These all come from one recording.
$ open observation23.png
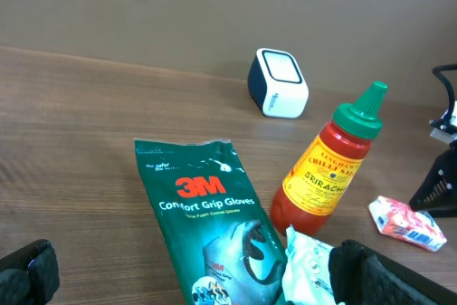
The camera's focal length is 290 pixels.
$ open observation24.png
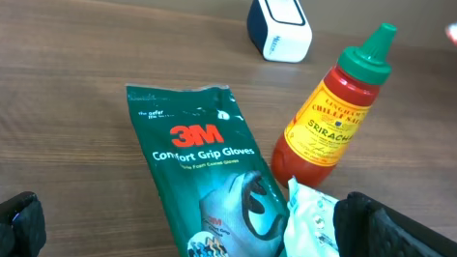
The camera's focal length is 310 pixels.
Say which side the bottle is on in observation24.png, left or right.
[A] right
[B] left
[A] right
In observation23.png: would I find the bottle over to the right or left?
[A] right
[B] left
[A] right
